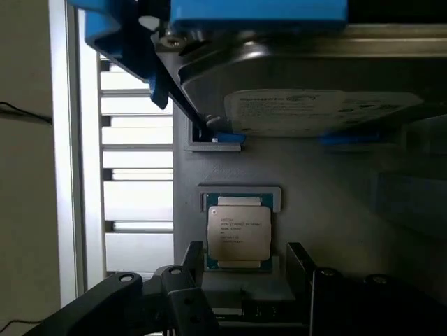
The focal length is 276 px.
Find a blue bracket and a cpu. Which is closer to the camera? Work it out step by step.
Blue bracket: at (258, 13), depth ~ 3.7 cm
Cpu: at (239, 234), depth ~ 17.7 cm
Comparison: 3.7 < 17.7
Closer to the camera: blue bracket
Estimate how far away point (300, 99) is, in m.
0.080
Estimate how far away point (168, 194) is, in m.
0.200
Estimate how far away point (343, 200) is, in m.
0.189
